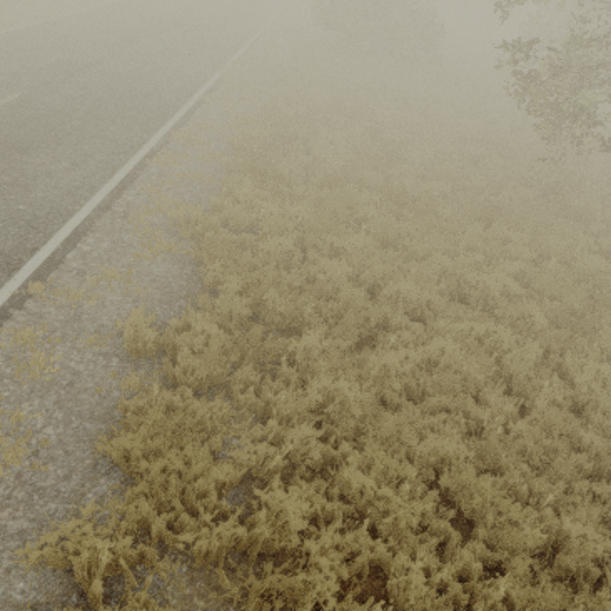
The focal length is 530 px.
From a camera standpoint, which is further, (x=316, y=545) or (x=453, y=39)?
(x=453, y=39)

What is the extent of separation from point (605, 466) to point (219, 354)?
529cm

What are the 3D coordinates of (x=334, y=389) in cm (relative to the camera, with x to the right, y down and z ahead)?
(42, 109, 715)

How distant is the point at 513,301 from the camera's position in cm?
951

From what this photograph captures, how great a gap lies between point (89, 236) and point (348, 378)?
5.27m

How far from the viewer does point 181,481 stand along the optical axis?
18.7ft

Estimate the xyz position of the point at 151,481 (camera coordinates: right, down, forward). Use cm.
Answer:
(-151, 175, 572)

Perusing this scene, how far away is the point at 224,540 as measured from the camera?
5163mm

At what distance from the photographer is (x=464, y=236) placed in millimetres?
11151

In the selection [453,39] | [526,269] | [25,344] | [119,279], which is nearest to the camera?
[25,344]

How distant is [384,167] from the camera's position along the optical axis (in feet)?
44.4

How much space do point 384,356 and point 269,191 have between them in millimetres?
5259

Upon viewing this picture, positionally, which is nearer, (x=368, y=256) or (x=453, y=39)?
(x=368, y=256)

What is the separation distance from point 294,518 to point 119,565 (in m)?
1.59

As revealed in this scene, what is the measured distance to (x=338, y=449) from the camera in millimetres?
6776

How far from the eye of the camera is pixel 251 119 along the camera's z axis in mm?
15108

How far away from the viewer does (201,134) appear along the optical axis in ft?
46.9

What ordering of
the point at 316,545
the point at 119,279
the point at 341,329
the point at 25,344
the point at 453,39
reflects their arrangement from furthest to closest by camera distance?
1. the point at 453,39
2. the point at 119,279
3. the point at 341,329
4. the point at 25,344
5. the point at 316,545

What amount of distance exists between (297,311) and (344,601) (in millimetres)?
4029

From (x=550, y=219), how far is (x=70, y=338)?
10.5 meters

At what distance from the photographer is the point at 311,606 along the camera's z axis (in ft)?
15.6

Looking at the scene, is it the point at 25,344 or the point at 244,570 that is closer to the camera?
the point at 244,570
